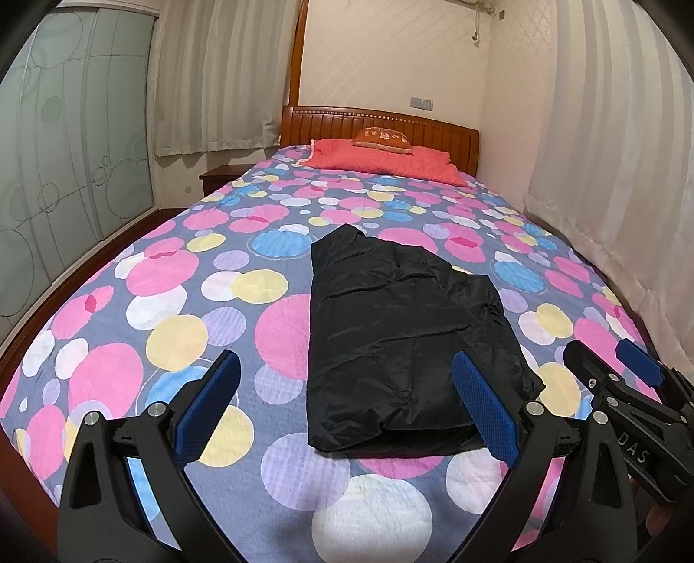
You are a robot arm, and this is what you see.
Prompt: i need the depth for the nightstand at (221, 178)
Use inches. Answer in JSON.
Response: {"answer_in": 63.6}

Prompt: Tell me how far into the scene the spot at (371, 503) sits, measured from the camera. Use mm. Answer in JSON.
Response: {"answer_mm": 183}

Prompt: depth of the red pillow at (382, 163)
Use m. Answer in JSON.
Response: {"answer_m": 1.385}

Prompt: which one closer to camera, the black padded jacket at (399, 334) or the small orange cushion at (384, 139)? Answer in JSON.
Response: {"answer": "black padded jacket"}

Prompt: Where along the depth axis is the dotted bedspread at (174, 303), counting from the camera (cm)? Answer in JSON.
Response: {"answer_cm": 38.1}

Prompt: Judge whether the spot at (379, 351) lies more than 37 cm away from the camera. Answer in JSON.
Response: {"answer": false}

